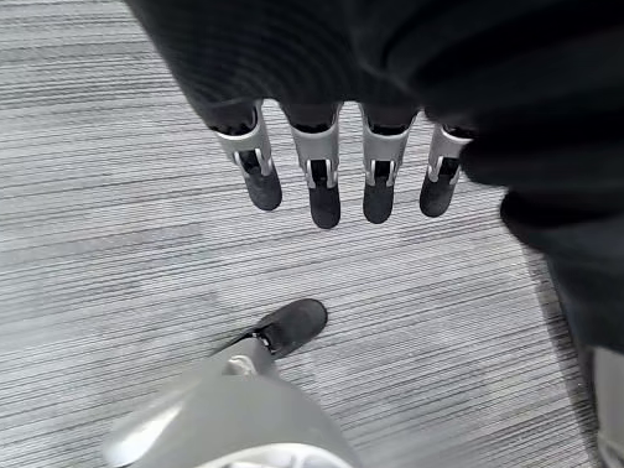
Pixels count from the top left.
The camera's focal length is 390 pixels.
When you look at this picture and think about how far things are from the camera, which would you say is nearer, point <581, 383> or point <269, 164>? Point <269, 164>
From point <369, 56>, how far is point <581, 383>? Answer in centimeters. 71.5 cm
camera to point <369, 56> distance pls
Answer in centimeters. 6.9 cm
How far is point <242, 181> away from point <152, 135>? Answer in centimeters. 13.6 cm
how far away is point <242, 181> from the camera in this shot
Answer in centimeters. 59.2 cm
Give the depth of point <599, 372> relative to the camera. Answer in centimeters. 7.3 cm
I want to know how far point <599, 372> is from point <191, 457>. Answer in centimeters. 14.0 cm
